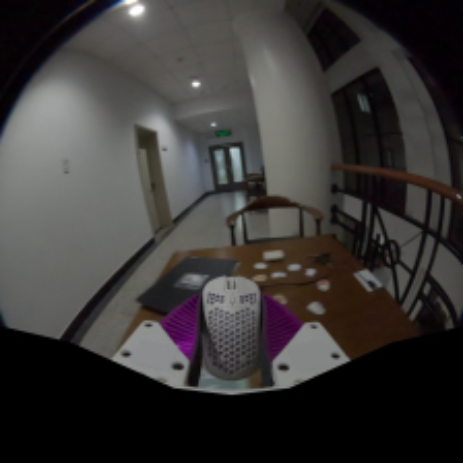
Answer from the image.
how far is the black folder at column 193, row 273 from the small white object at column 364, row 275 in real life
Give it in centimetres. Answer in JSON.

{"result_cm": 56.5}

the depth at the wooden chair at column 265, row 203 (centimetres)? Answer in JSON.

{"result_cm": 141.8}

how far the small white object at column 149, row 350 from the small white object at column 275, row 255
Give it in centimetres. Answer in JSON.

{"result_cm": 59.5}

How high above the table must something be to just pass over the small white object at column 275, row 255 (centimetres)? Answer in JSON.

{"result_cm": 1.7}

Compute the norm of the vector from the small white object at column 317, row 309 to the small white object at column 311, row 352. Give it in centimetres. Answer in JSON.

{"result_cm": 37.4}

